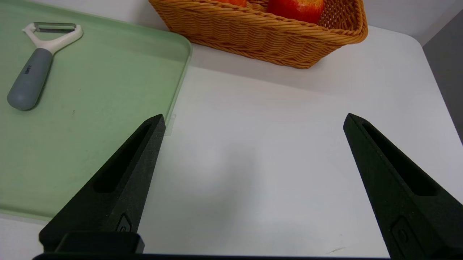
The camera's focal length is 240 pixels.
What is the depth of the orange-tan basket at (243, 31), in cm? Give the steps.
True size: about 24.4 cm
Edges: (180, 34), (367, 34)
Size in the image = 367 - 180 = 187 px
Distance = focal length * true size / size in the image = 240 * 24.4 / 187 = 31.3 cm
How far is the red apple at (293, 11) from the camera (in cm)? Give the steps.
True size: about 7.5 cm
Edges: (267, 11), (322, 11)
Size in the image = 322 - 267 = 55 px
Distance = focal length * true size / size in the image = 240 * 7.5 / 55 = 32.7 cm
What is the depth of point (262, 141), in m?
0.28
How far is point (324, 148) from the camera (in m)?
0.29
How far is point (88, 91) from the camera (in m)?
0.28
